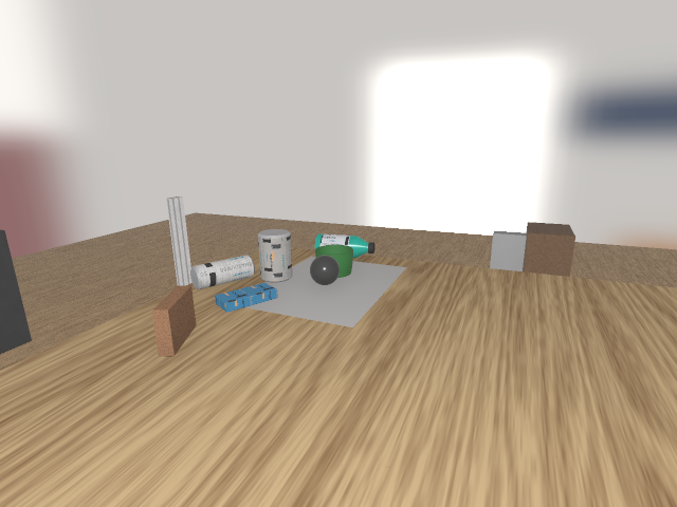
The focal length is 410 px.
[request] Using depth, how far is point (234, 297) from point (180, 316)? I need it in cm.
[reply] 15.6
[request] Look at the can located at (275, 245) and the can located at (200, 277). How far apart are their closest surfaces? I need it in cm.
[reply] 1.2
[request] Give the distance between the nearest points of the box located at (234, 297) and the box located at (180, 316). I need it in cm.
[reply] 6.7
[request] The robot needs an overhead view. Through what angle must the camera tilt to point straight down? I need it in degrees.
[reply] 74
